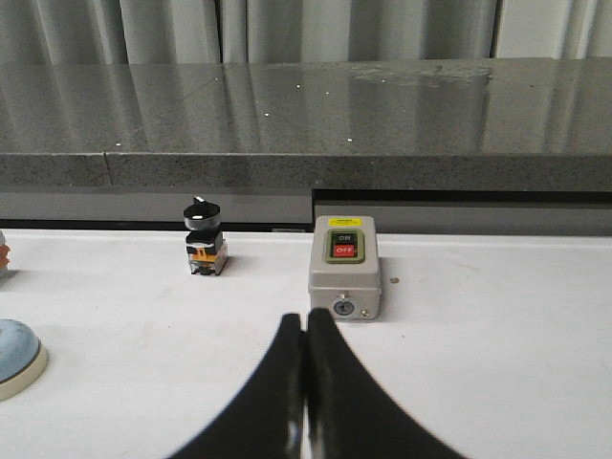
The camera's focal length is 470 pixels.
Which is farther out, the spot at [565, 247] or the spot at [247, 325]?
the spot at [565, 247]
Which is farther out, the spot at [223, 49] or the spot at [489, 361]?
the spot at [223, 49]
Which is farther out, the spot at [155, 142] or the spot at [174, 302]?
the spot at [155, 142]
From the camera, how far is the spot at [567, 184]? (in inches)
around 18.4 in
